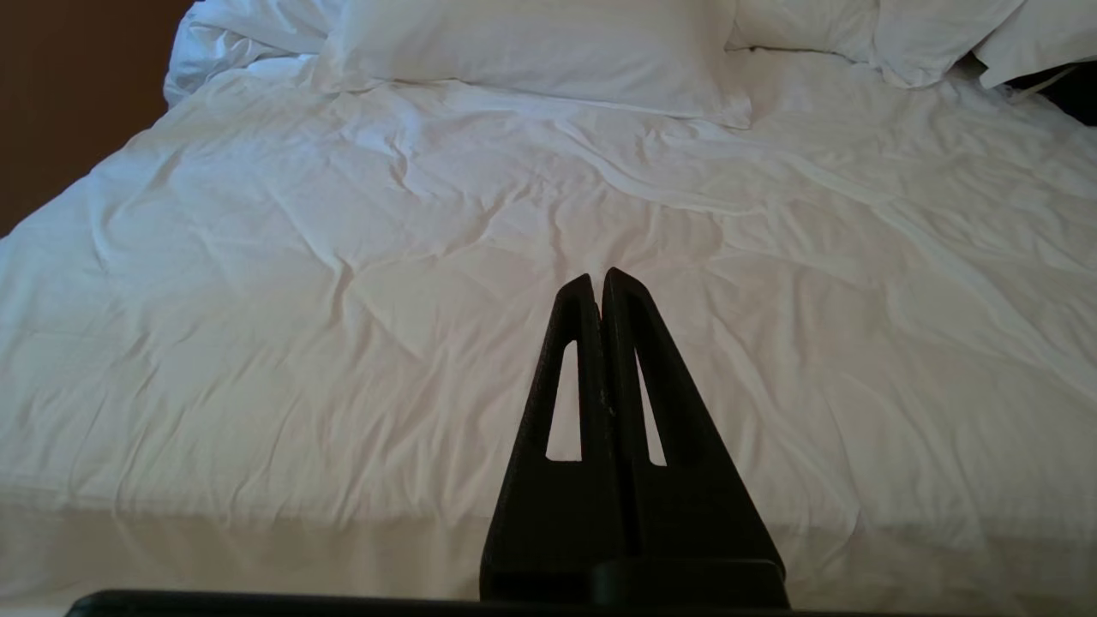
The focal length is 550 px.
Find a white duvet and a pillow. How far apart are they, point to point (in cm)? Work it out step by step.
White duvet: at (279, 285), depth ≈ 62.9 cm
Pillow: at (622, 52), depth ≈ 92.8 cm
Gap across the image ≈ 59.5 cm
Depth gap = 92.8 − 62.9 = 29.9 cm
Total distance = √(gap across the image² + depth gap²) = √(59.5² + 29.9²) = 66.6 cm
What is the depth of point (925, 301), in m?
0.575
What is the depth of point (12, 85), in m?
1.477
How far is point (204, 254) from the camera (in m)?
0.675
